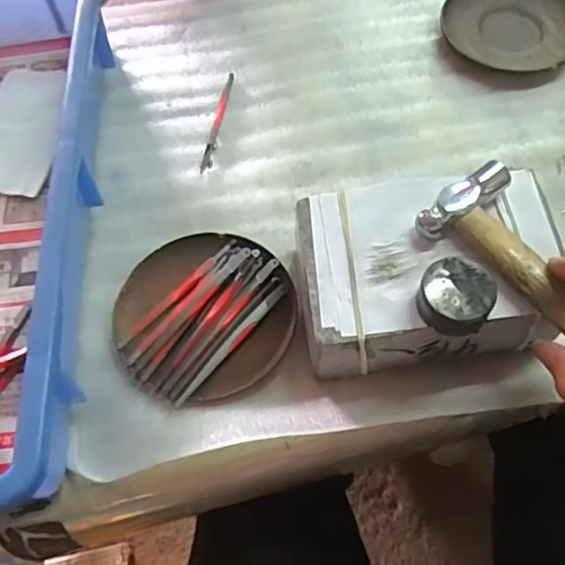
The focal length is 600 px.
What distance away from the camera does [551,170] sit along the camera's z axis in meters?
0.443

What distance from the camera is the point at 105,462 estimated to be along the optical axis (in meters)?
0.347

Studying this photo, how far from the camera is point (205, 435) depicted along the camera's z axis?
13.34 inches

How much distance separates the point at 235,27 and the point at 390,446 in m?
0.385

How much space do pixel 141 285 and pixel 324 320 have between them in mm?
134

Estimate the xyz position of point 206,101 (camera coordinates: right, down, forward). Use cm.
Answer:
(-6.2, -14.9, 49.4)

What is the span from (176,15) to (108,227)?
243 millimetres

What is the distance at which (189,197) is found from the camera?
0.442 m

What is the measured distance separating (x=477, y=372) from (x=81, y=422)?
24.2 cm

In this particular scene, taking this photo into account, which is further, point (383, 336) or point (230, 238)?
point (230, 238)

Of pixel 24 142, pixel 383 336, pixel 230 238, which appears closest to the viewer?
pixel 383 336

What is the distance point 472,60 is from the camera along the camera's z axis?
498mm

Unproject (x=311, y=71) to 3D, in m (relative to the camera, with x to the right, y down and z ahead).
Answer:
(0.024, -0.176, 0.501)

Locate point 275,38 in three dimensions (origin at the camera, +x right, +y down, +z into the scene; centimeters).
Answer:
(-0.6, -21.3, 52.4)

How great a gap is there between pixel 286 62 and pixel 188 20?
4.47 inches

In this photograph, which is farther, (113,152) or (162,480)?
(113,152)

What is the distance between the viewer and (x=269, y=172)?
1.485 feet

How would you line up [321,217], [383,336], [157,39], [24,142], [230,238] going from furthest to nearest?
[157,39], [24,142], [230,238], [321,217], [383,336]

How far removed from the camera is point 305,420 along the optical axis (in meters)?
0.344

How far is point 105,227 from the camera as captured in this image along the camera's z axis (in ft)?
1.408

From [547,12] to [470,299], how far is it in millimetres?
335

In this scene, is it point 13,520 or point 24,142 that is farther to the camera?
point 24,142

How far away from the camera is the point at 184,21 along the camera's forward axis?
1.806 feet
